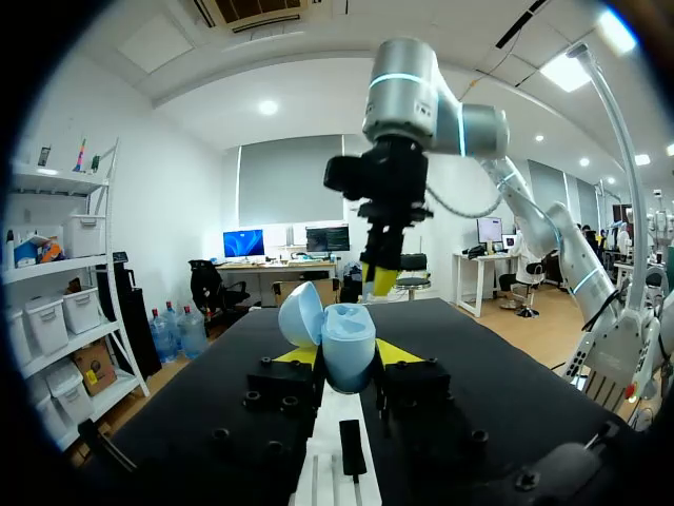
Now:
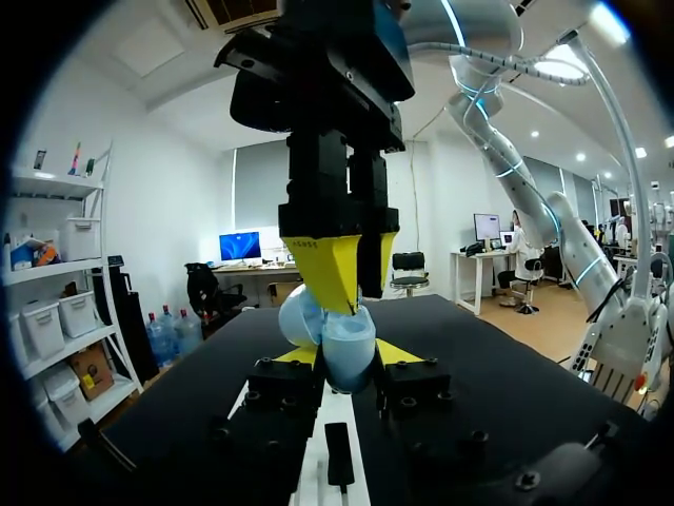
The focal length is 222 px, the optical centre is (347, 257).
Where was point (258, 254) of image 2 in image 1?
[262, 252]
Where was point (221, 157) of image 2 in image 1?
[226, 154]
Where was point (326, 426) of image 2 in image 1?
[341, 423]
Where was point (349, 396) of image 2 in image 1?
[356, 395]
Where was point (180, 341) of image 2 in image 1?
[183, 337]
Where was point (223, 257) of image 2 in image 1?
[227, 254]
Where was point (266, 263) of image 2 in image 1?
[270, 260]
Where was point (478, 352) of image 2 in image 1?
[477, 356]
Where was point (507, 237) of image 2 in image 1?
[509, 240]
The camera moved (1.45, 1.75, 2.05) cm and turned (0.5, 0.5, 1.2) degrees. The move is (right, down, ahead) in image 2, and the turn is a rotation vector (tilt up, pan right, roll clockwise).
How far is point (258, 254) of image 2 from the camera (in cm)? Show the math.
Match in image 1: (262, 252)
Lens distortion: small
With the camera's turn undone = (262, 252) rotated by (-0.5, -0.5, -1.2) degrees = (260, 256)
Shift in x = 260 − 258 = 2 px, too small to triangulate
Depth ≈ 261.3 cm
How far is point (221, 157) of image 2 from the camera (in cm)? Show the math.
Match in image 1: (226, 154)
Lens distortion: too large to triangulate
Depth ≈ 276.4 cm
